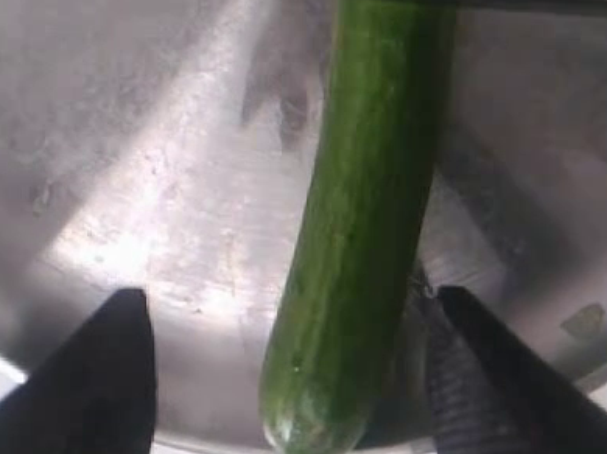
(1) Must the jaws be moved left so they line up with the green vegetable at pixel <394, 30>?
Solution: no
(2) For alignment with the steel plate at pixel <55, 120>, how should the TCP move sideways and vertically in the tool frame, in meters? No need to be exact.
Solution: 0.06 meters to the left / 0.01 meters up
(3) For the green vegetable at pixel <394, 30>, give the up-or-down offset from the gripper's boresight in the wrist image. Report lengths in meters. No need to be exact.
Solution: 0.04 meters up
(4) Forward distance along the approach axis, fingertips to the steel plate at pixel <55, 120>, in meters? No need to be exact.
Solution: approx. 0.09 meters
